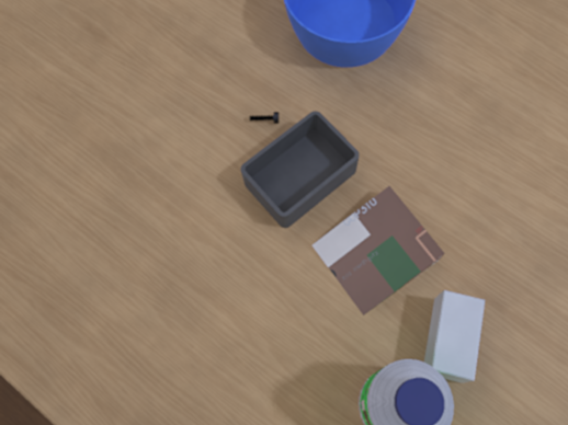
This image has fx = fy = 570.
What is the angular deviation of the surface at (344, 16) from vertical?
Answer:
90 deg
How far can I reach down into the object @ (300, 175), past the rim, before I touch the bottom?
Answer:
0.03 meters
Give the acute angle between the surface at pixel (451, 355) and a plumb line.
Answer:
90 deg
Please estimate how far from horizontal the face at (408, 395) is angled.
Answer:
0 deg
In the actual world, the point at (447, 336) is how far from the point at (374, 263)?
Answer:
0.09 meters
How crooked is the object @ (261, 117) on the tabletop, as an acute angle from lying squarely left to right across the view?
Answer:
1 deg
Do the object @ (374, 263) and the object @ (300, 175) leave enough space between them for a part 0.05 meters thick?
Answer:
no
